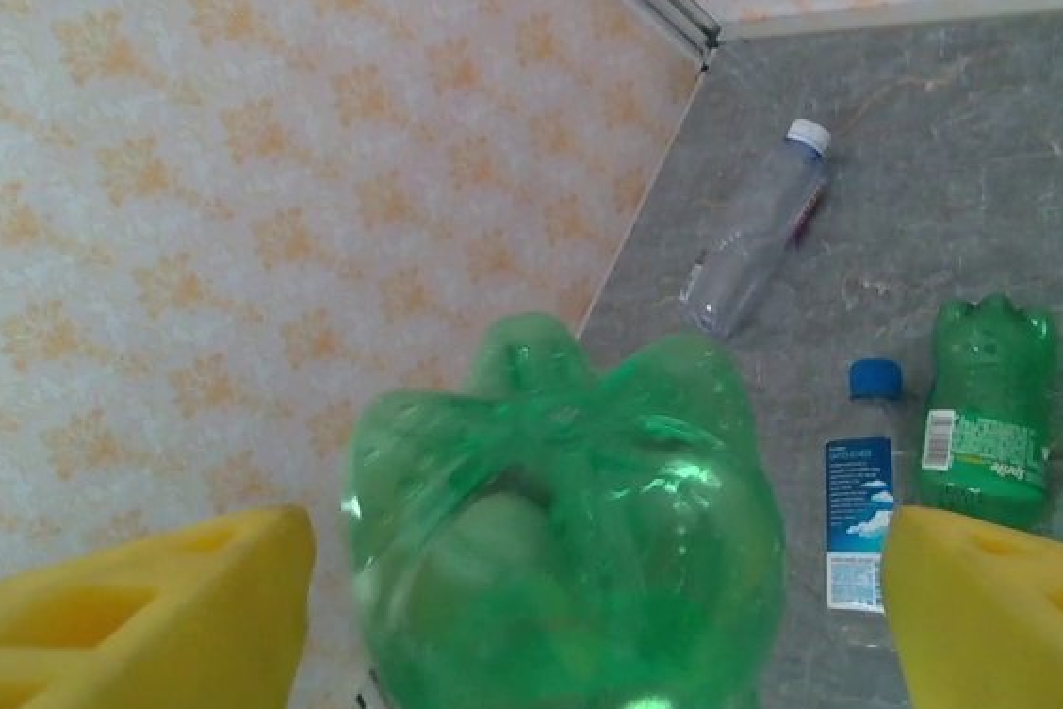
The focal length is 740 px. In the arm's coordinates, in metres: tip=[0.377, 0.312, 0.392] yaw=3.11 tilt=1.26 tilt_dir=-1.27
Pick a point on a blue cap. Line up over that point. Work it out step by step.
Blue cap: at (877, 378)
Going straight down, the gripper lands at: (600, 540)
Offset right in the picture ≈ -0.091 m (measured parallel to the ground, though from here the point appears right of the landing spot)
Offset up in the picture ≈ 0.189 m
Picture right, in the arm's axes = (cos(yaw), sin(yaw)) = (cos(3.11), sin(3.11)) = (-1.000, 0.032)
Picture up, in the arm's axes = (-sin(yaw), cos(yaw)) = (-0.032, -1.000)
Move = offset right × picture right + offset up × picture up = -0.091 × (-1.000, 0.032) + 0.189 × (-0.032, -1.000) = (0.085, -0.192) m
Goal = tip + move = (0.377, 0.312) + (0.085, -0.192) = (0.462, 0.120) m
Length of the move = √(0.085² + (-0.192)²) = 0.210 m
Already lined up (within 0.02 m)? 0.210 ≥ 0.02, so no
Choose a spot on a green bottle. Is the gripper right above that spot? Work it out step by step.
Green bottle: at (986, 444)
Going straight down, the gripper lands at: (600, 540)
Offset right in the picture ≈ -0.040 m (measured parallel to the ground, though from here the point appears right of the landing spot)
Offset up in the picture ≈ 0.125 m
Picture right, in the arm's axes = (cos(yaw), sin(yaw)) = (cos(3.11), sin(3.11)) = (-1.000, 0.032)
Picture up, in the arm's axes = (-sin(yaw), cos(yaw)) = (-0.032, -1.000)
Move = offset right × picture right + offset up × picture up = -0.040 × (-1.000, 0.032) + 0.125 × (-0.032, -1.000) = (0.036, -0.126) m
Goal = tip + move = (0.377, 0.312) + (0.036, -0.126) = (0.413, 0.186) m
Length of the move = √(0.036² + (-0.126)²) = 0.131 m
Lined up (within 0.02 m)? 0.131 ≥ 0.02, so no
